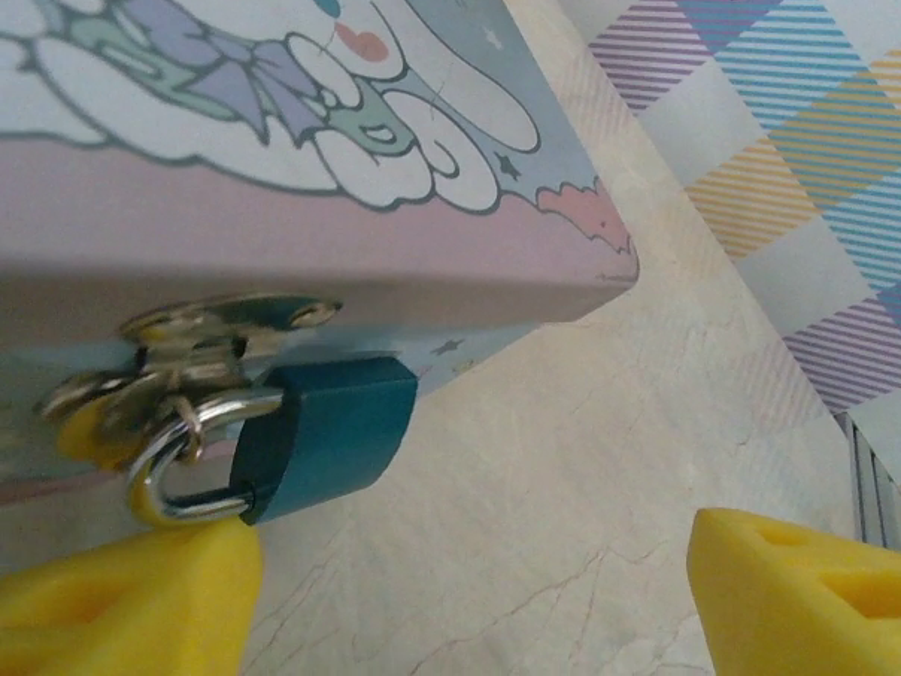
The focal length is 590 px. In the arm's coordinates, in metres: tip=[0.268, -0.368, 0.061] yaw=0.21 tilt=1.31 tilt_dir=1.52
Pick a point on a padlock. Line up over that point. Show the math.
Padlock: at (328, 437)
Going straight down, the gripper lands at: (323, 605)
Error right in the image ≈ -0.029 m
Error up in the image ≈ 0.007 m
Image right, in the arm's axes = (cos(yaw), sin(yaw)) = (cos(0.21), sin(0.21)) = (0.978, 0.208)
Image up, in the arm's axes = (-sin(yaw), cos(yaw)) = (-0.208, 0.978)
Move = error right × image right + error up × image up = -0.029 × (0.978, 0.208) + 0.007 × (-0.208, 0.978) = (-0.030, 0.001) m
New position = tip + move = (0.268, -0.368) + (-0.030, 0.001) = (0.238, -0.367) m
Distance to move = √((-0.030)² + 0.001²) = 0.030 m
Already lined up (within 0.02 m)? 0.030 ≥ 0.02, so no
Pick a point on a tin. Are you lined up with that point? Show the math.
Tin: at (373, 243)
Going straight down, the gripper lands at: (323, 605)
Error right in the image ≈ -0.043 m (as if seen from straight overhead; perspective puts the point's pixel right of the landing spot)
Error up in the image ≈ 0.013 m
Image right, in the arm's axes = (cos(yaw), sin(yaw)) = (cos(0.21), sin(0.21)) = (0.978, 0.208)
Image up, in the arm's axes = (-sin(yaw), cos(yaw)) = (-0.208, 0.978)
Move = error right × image right + error up × image up = -0.043 × (0.978, 0.208) + 0.013 × (-0.208, 0.978) = (-0.045, 0.004) m
New position = tip + move = (0.268, -0.368) + (-0.045, 0.004) = (0.223, -0.364) m
Distance to move = √((-0.045)² + 0.004²) = 0.045 m
Lined up (within 0.02 m)? 0.045 ≥ 0.02, so no
